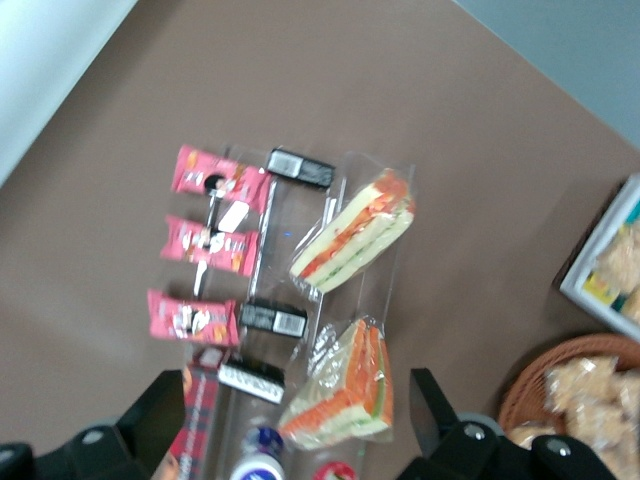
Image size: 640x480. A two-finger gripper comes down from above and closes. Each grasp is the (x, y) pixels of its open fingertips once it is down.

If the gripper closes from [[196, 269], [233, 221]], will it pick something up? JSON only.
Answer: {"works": true}

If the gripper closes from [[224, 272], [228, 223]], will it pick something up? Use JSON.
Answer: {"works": true}

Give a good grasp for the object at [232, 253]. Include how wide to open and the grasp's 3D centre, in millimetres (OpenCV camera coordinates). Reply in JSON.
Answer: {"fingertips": [[209, 270], [218, 220]], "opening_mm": 69, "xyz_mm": [-150, 7, 525]}

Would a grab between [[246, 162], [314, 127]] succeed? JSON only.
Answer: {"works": false, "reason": "slips"}

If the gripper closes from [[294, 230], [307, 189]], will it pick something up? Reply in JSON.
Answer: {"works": false, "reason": "finger_hits_object"}

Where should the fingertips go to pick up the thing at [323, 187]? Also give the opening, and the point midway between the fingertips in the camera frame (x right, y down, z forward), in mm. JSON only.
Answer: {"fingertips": [[295, 193], [307, 152]], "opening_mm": 50, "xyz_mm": [-27, -79, 453]}

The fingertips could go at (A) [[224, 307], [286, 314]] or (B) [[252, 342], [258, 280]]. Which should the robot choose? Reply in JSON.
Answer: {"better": "B", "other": "finger_hits_object"}

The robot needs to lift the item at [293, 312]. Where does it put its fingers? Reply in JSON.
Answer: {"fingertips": [[269, 335], [280, 292]]}

